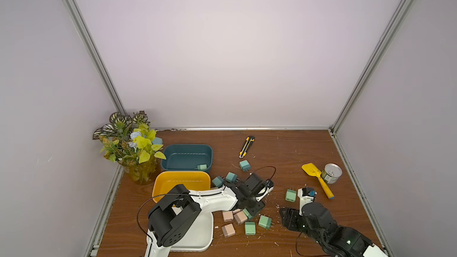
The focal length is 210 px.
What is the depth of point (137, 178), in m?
1.010
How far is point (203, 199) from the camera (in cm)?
55.4
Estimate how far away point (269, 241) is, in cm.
84.4
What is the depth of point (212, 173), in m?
1.049
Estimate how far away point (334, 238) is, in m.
0.556
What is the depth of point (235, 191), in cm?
68.7
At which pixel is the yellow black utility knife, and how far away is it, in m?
(249, 139), 1.159 m
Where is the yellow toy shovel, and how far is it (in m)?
(308, 168), 1.048 m
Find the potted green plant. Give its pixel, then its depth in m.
(128, 142), 0.870 m
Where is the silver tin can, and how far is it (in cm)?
(332, 171), 97.5 cm
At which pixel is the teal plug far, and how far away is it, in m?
(245, 165), 1.044 m
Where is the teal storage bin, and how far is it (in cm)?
(175, 157), 110.0 cm
